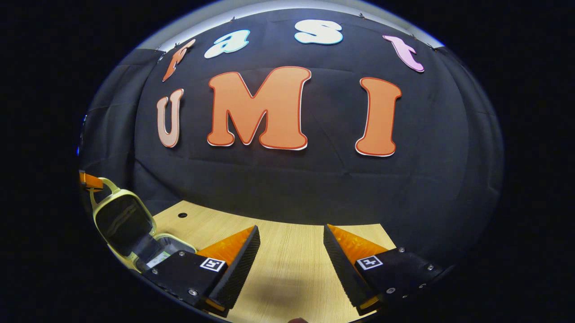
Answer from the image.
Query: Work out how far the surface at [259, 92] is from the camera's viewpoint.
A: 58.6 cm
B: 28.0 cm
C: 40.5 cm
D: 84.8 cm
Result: C
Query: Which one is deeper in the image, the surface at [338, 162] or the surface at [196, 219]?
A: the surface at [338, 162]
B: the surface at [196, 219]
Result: B
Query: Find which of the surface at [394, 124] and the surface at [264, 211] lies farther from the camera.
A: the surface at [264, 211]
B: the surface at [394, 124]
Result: A
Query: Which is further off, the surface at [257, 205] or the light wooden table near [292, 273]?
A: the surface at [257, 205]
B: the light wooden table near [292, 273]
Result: A
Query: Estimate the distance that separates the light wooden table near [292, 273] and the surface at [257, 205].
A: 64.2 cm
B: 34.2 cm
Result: B
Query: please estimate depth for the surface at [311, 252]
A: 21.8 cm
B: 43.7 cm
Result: B
